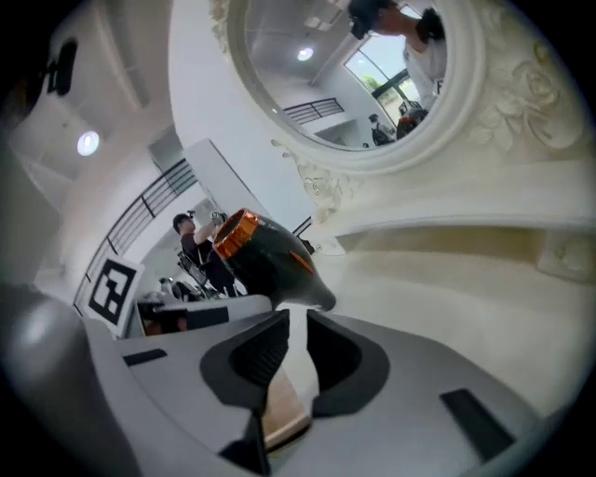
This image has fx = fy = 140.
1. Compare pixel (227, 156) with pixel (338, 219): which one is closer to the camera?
pixel (338, 219)
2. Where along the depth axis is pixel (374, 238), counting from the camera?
approximately 34.4 centimeters
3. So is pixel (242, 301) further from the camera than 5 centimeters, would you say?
yes
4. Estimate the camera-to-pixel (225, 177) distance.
approximately 99.0 centimeters
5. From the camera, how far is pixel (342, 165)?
approximately 29.9 centimeters
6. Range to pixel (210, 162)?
approximately 93.8 centimeters
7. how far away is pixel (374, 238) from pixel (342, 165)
approximately 20.4 centimeters
